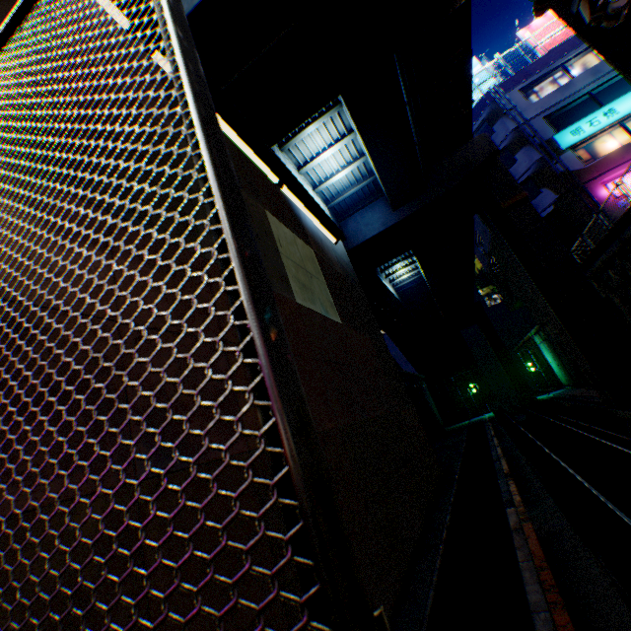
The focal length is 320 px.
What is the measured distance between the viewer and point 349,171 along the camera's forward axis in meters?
16.9

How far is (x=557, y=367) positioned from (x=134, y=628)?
3805 cm

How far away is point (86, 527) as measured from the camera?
223 centimetres

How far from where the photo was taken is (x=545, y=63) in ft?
72.1

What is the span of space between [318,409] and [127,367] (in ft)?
12.7

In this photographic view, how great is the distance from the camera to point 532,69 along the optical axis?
22.3 meters

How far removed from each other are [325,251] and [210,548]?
445 inches

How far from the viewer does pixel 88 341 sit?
284 cm

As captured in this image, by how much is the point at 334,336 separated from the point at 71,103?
7.05 metres

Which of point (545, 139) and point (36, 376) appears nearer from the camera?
point (36, 376)

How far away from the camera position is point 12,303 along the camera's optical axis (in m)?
2.46

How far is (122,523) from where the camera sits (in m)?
2.44

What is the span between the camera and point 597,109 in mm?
19844

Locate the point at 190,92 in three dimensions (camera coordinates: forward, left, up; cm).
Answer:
(63, 25, 45)

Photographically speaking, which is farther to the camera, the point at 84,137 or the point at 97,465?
the point at 84,137

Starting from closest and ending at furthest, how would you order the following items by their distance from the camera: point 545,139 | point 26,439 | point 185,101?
point 185,101 < point 26,439 < point 545,139

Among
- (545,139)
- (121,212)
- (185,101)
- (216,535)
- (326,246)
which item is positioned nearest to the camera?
(185,101)

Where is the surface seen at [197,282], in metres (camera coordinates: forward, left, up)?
(4.63, 1.73, 0.48)

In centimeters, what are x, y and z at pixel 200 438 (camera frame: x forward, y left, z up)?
(343, 125, -133)

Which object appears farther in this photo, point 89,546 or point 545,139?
point 545,139

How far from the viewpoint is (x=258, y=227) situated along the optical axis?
7.75m

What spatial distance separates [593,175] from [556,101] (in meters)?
6.14

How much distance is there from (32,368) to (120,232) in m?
1.98
